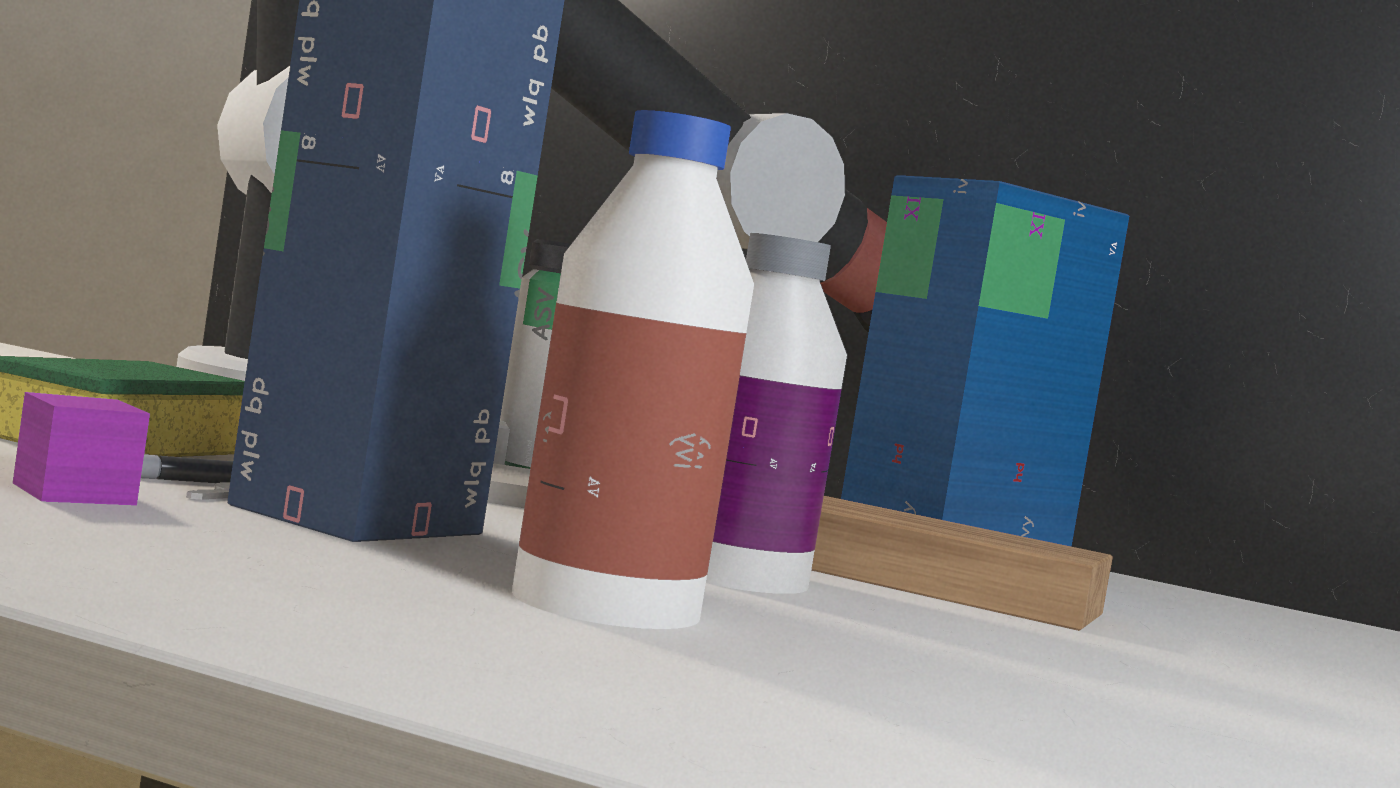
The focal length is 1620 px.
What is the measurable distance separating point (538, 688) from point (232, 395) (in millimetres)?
355

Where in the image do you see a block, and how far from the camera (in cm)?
(962,564), 61.9 cm

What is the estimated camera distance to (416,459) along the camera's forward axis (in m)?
0.565

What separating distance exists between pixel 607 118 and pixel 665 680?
1.700ft

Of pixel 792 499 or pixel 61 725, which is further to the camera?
pixel 792 499

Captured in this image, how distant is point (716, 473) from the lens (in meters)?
0.495

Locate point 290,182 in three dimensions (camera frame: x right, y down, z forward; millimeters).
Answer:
(-144, -74, 568)

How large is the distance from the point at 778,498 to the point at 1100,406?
60.4cm

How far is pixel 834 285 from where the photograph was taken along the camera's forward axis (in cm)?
97.7

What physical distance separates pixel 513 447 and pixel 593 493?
0.317 metres

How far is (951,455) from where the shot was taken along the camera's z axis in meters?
0.681

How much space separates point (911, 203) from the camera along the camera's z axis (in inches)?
28.02

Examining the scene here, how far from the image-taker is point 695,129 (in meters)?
0.487

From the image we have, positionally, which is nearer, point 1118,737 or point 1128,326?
point 1118,737

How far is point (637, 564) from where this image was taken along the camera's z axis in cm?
48.0

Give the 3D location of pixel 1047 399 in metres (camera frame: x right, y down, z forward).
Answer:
(0.153, 0.002, 0.713)

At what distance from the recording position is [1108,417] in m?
1.122

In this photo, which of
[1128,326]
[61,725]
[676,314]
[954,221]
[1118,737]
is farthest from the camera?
[1128,326]
